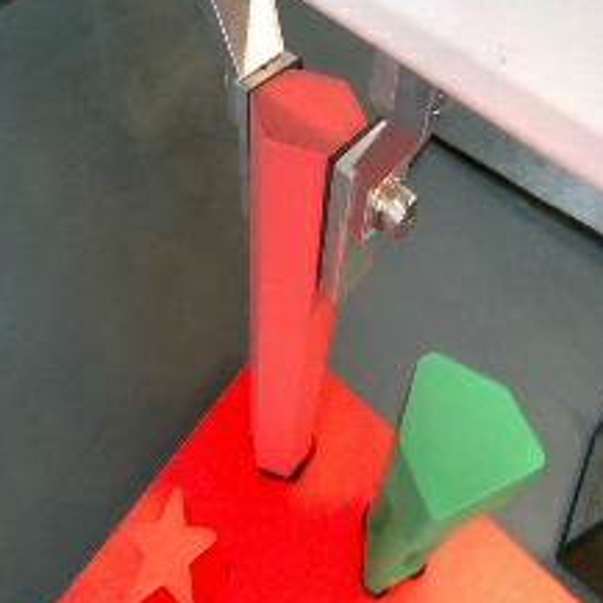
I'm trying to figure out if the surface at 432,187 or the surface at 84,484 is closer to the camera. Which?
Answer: The nearer one is the surface at 84,484.
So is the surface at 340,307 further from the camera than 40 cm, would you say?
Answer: No
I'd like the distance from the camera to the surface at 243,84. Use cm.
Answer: 13.5 cm.
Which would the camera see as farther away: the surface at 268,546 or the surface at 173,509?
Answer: The more distant is the surface at 268,546.
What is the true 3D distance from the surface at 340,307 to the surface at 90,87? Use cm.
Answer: Somewhere around 20.6 cm.
